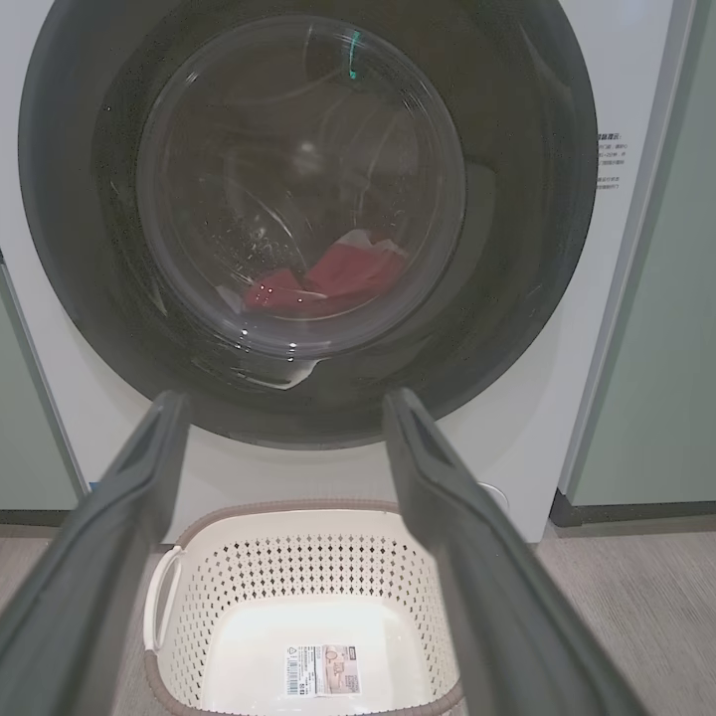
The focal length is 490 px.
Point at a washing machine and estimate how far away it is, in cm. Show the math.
Location: (307, 187)
Edges: (8, 270), (622, 270)
Size in pixels = 622 - 8 = 614 px
True size ≈ 64.0 cm
Depth = focal length * true size / size in pixels = 490 * 64.0 / 614 = 51.1 cm
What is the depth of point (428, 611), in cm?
57.9
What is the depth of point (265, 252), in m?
0.58
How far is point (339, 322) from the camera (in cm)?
56.8
